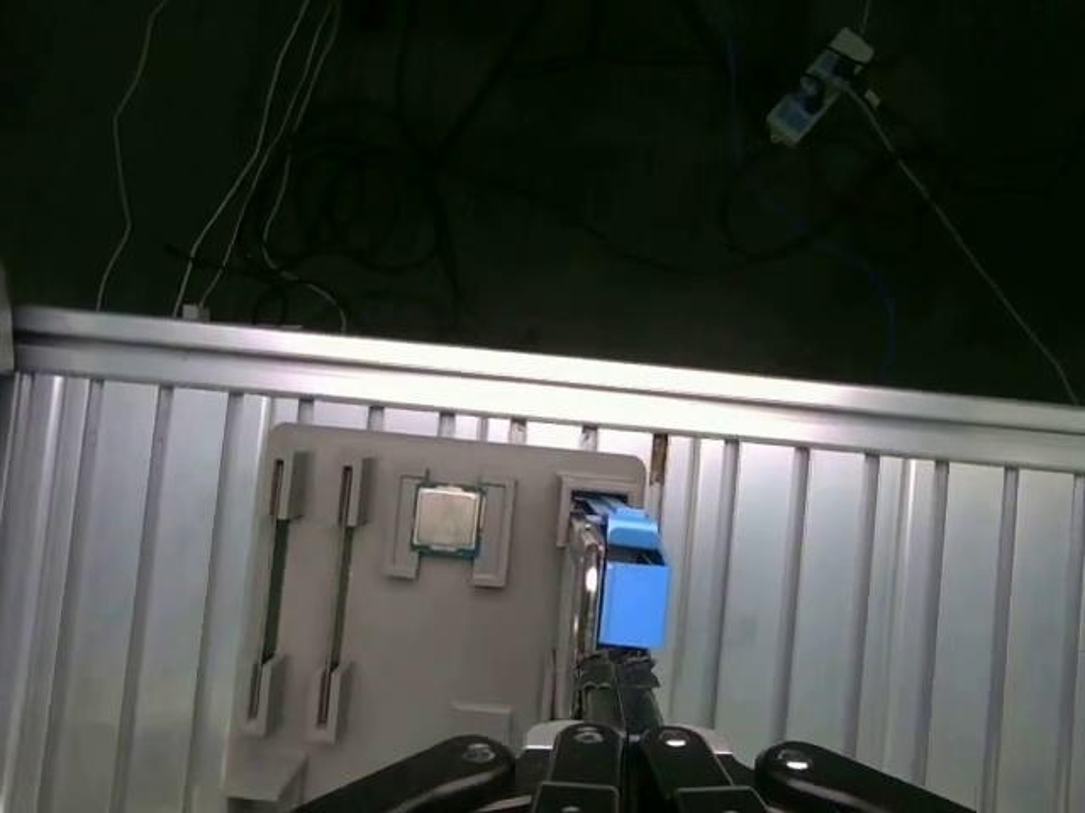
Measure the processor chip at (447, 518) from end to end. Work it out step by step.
True size ≈ 3.6 cm
Edge pixels: (443, 553), (451, 486)
Size in the image = √((451 - 443)² + (553 - 486)²) = 67 px
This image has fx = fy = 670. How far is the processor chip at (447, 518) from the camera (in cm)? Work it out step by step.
Depth = focal length × true size / size in the image = 670 × 3.6 / 67 = 36.0 cm
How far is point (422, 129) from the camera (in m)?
1.228
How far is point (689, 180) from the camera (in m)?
1.220
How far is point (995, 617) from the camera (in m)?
0.372
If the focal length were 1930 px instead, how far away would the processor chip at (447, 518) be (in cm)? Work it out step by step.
Depth = focal length × true size / size in the image = 1930 × 3.6 / 67 = 103.7 cm
